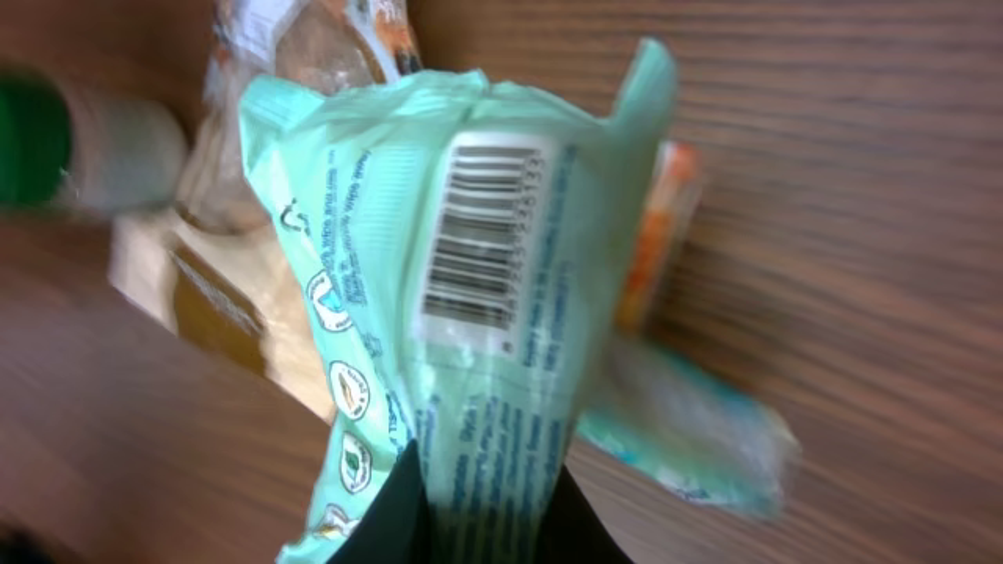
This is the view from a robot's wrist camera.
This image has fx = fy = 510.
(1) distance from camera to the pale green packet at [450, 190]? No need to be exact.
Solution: ~72 mm
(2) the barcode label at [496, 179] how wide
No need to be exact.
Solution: ~14 mm
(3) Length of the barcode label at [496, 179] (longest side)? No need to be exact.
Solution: ~30 mm
